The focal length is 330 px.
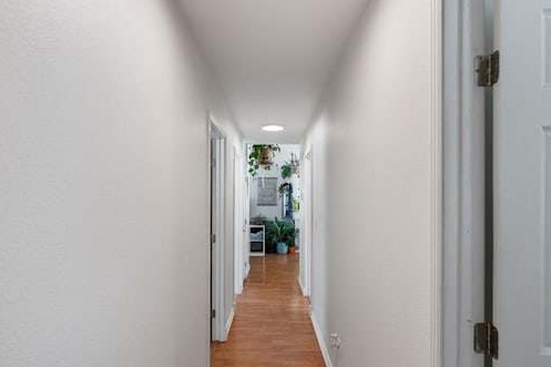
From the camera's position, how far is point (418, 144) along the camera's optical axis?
1.13m

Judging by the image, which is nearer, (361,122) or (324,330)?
(361,122)

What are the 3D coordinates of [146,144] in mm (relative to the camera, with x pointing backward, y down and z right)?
(-1329, -150, -507)

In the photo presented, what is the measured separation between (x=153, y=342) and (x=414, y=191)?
119 centimetres

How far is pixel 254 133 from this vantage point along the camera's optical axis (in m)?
5.04

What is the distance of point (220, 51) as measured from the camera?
7.77 ft

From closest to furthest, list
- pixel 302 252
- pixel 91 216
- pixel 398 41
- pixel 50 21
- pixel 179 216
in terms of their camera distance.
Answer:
pixel 50 21
pixel 91 216
pixel 398 41
pixel 179 216
pixel 302 252

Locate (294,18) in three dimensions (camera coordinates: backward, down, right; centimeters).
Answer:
(-191, -92, 11)

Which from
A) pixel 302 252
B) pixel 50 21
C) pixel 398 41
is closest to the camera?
pixel 50 21

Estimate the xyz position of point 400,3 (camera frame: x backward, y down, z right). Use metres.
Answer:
(-1.33, -0.69, 0.48)

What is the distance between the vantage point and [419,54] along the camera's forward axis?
1.14 m

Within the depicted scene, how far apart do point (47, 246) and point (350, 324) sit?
5.84 feet

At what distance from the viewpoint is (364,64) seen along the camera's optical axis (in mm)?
1851

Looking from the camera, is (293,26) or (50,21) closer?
(50,21)

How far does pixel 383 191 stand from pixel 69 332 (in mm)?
1253

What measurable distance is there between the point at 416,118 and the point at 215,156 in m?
2.47

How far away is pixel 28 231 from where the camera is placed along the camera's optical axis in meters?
0.67

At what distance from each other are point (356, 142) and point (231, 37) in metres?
1.03

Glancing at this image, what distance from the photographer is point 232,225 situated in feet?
13.0

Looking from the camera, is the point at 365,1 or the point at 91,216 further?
the point at 365,1

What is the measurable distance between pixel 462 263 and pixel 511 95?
478 mm

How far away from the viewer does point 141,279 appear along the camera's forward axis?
1243 millimetres

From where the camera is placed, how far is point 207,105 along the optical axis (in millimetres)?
2543
